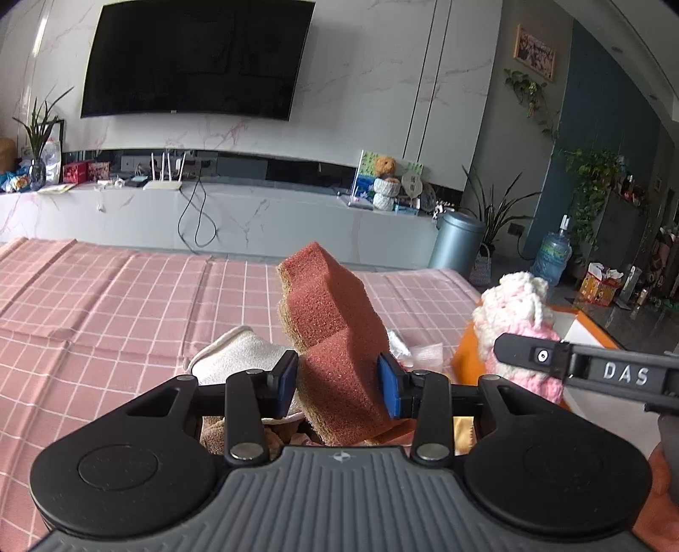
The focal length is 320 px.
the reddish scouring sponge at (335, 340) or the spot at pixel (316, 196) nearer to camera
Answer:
The reddish scouring sponge at (335, 340).
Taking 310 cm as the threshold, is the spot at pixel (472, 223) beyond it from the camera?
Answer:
No.
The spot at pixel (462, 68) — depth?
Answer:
153.4 cm.
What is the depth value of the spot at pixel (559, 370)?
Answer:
11.8 cm.
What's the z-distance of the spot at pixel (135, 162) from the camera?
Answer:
140.3 cm.
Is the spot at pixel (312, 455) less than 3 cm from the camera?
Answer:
No.
